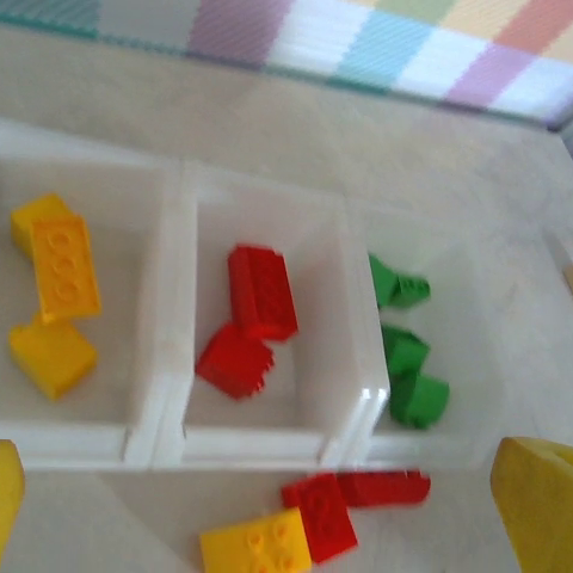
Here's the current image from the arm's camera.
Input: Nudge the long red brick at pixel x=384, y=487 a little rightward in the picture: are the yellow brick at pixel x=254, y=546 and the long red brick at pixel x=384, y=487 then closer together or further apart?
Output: further apart
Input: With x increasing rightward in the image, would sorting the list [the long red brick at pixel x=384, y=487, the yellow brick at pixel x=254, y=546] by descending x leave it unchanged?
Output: yes
